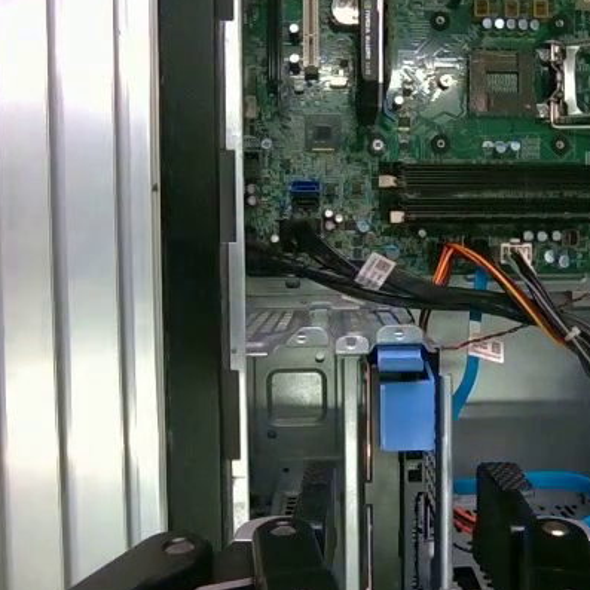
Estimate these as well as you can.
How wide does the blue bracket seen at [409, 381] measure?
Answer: Somewhere near 2.0 cm.
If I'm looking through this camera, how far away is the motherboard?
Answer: Estimated at 35.9 cm.
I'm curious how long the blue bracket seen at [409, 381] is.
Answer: 4.0 cm, roughly.
